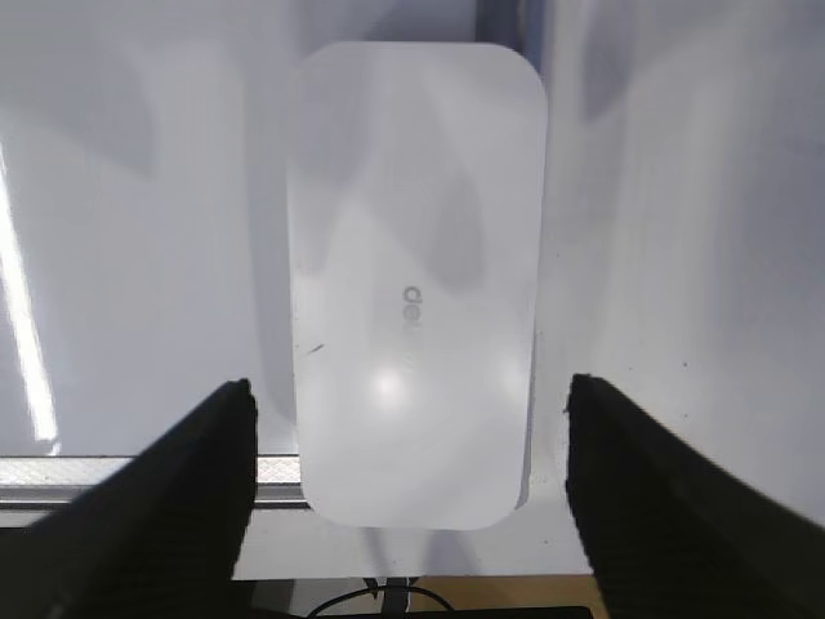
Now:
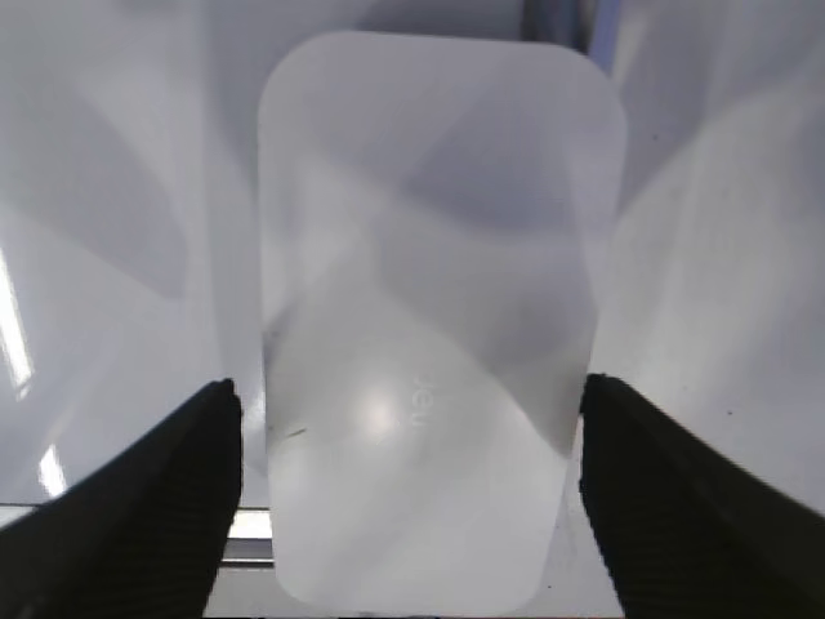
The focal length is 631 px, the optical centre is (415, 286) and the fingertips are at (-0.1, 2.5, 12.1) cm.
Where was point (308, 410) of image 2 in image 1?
[325, 330]
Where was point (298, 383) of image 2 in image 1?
[316, 306]
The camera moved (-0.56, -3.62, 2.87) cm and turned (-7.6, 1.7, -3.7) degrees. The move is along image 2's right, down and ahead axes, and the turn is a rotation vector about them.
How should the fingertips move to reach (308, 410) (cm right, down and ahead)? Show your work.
Same point in image 1: (325, 330)
Lens distortion: small
Corrected for the turn = (325, 330) rotated by (7.6, -1.7, 3.7) degrees = (306, 240)
Shift in y = 240 - 410 = -170 px
Pixels from centre = 240 - 286 = -46 px
Depth = (focal length * move down - pixels from centre * move ahead) / shift = (631 * (-3.62) - (-46) * 2.87) / (-170) = (-2284.22 - (-132.02)) / (-170) = -2152.2 / (-170) = 12.7 cm
Right of the camera = (x - centre x) * depth / focal length = (308 - 415) * 12.7 / 631 = -2.2 cm
Down from the camera = (y - centre y) * depth / focal length = (410 - 286) * 12.7 / 631 = 2.5 cm
From the fingertips = (right, down, depth) - fingertips = (-2.2, 2.5, 12.7) - (-0.1, 2.5, 12.1) = (-2.1, 0.0, 0.6) cm
Would the fingertips close on that exact spot? maybe
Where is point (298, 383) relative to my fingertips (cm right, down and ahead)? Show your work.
Same point in image 1: (316, 306)
Lens distortion: small
Corrected for the turn = (316, 306) rotated by (7.6, -1.7, 3.7) degrees = (298, 215)
Shift in y = 215 - 383 = -168 px
Pixels from centre = 215 - 286 = -71 px
Depth = (focal length * move down - pixels from centre * move ahead) / shift = (631 * (-3.62) - (-71) * 2.87) / (-168) = (-2284.22 - (-203.77)) / (-168) = -2080.45 / (-168) = 12.4 cm
Right of the camera = (x - centre x) * depth / focal length = (298 - 415) * 12.4 / 631 = -2.3 cm
Down from the camera = (y - centre y) * depth / focal length = (383 - 286) * 12.4 / 631 = 1.9 cm
From the fingertips = (right, down, depth) - fingertips = (-2.3, 1.9, 12.4) - (-0.1, 2.5, 12.1) = (-2.2, -0.6, 0.3) cm
Would the fingertips close on that exact spot? maybe
